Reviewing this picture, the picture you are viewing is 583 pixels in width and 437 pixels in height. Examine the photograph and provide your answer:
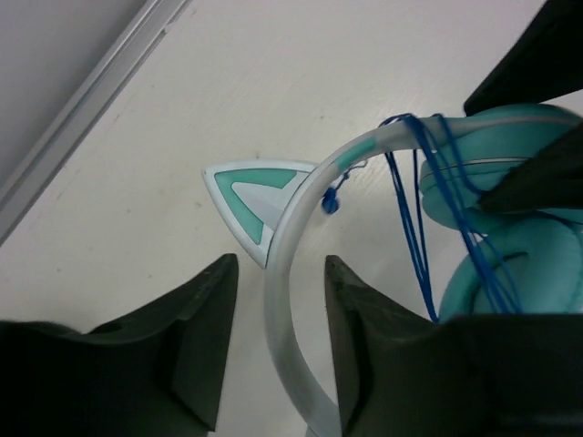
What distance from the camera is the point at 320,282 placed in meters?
0.400

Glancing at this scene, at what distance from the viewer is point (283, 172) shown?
0.516ft

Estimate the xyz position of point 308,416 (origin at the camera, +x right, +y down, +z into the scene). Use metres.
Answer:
(0.006, 0.080, 0.145)

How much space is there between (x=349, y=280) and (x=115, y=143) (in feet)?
1.315

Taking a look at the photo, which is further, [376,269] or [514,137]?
[376,269]

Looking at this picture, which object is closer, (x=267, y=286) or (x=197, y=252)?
(x=267, y=286)

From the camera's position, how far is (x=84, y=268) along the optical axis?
1.341 ft

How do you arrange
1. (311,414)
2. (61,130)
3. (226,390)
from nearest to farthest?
(311,414)
(226,390)
(61,130)

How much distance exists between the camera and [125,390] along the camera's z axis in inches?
2.26

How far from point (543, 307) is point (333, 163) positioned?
10.6 cm

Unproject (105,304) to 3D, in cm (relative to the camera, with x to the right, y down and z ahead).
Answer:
(-21.7, 9.3, 40.5)

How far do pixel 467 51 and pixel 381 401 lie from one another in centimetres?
46.4

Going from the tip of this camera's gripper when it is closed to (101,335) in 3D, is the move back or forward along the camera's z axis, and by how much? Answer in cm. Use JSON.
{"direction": "back", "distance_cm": 8.2}

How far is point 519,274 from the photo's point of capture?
15.6cm

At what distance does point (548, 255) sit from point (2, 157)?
1.794 feet

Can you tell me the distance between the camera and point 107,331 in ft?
0.233

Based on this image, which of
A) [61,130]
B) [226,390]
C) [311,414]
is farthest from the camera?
[61,130]

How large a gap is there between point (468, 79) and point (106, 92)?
0.437 metres

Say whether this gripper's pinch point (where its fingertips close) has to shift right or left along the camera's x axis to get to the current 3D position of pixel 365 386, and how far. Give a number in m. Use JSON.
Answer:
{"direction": "right", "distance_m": 0.020}

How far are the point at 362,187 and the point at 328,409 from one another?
290 millimetres

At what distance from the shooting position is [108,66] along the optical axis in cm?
44.1

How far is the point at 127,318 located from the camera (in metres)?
0.084

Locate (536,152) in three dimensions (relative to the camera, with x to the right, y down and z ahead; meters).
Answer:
(0.101, -0.029, 0.146)

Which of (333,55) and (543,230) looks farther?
(333,55)

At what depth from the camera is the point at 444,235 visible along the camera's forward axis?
0.400 metres

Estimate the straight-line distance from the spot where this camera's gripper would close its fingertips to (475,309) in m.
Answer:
0.091

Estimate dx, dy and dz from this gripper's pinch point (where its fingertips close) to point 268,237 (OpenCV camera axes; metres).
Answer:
(-0.005, -0.011, 0.002)
